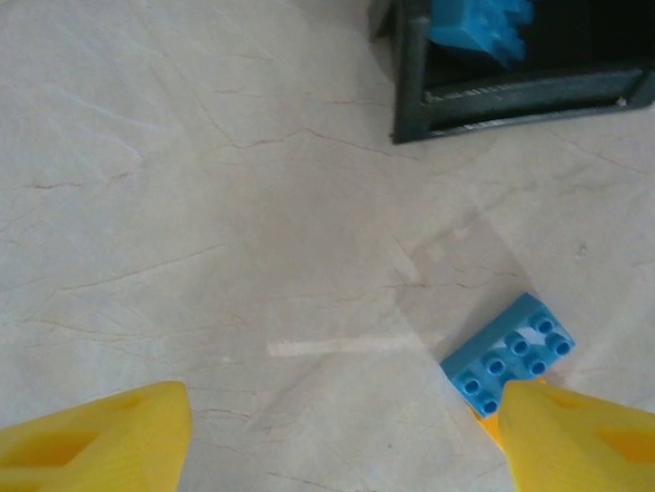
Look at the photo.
Seen from the hand camera, aiming at the black rectangular plastic bin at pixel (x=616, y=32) calls for a shift up.
In the left-right direction, the black rectangular plastic bin is displaced from the claw by 12.3 cm right.
The gap from the gripper tips to the blue lego at pixel (x=519, y=344) is around 16.1 cm.
